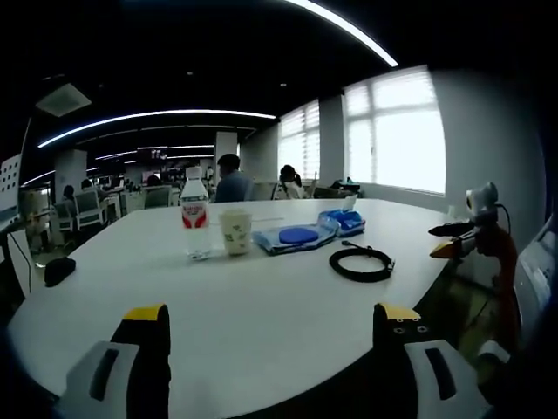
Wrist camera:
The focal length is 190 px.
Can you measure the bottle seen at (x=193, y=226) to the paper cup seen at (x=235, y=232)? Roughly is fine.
approximately 3 inches
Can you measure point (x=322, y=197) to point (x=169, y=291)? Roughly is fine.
approximately 117 inches
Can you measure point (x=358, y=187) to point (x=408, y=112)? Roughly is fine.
approximately 53 inches
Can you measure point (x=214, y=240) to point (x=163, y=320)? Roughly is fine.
approximately 16 inches
